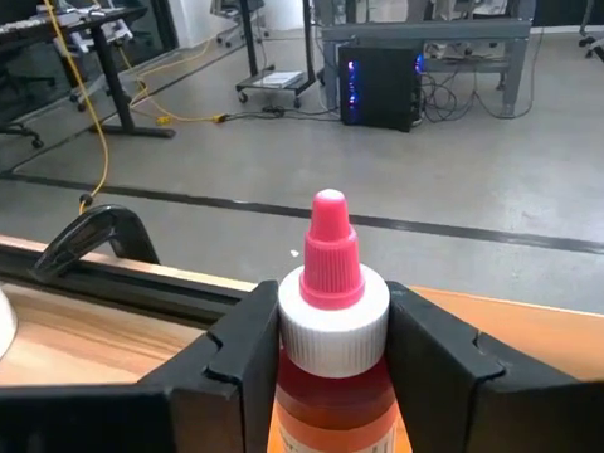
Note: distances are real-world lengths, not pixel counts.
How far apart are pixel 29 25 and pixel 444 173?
6.507 feet

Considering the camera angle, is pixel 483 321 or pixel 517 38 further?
pixel 517 38

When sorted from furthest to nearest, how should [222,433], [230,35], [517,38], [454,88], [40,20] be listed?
[230,35] > [454,88] > [517,38] > [40,20] > [222,433]

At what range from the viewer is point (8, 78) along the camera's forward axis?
2.998m

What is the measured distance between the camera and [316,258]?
0.086 m

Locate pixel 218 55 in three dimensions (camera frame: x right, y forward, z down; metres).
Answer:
(-0.875, 4.213, -1.779)

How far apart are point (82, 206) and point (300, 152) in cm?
114.8

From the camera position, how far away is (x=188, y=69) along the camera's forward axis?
12.846 ft

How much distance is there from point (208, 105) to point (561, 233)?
2.440m

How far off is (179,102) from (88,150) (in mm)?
856

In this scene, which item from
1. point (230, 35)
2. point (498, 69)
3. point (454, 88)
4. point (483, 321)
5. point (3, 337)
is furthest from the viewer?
point (230, 35)

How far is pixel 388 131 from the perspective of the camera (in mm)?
2412

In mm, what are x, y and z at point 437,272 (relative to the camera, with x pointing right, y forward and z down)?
(470, 1422, 160)

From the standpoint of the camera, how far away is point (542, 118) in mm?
2391

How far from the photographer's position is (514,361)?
6.3 cm

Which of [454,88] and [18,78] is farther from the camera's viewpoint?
[18,78]

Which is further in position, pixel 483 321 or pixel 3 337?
pixel 3 337

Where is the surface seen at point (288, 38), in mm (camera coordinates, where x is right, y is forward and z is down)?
(-132, 4006, -1861)

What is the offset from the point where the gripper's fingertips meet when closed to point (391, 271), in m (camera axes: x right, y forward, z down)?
(0.310, 1.339, 0.140)

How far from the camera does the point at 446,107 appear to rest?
8.535ft

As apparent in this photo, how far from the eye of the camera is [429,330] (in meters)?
0.076

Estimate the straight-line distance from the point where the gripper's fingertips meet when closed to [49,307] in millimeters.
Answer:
236

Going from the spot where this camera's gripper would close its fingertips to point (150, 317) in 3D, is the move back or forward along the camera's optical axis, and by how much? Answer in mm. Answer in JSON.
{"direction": "forward", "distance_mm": 139}

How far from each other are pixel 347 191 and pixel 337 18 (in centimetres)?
151.1

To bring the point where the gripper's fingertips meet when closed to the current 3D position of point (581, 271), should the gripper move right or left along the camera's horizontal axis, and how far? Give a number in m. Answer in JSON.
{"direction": "right", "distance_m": 0.927}

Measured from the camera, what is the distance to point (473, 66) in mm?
2460

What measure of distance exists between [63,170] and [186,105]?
3.522 ft
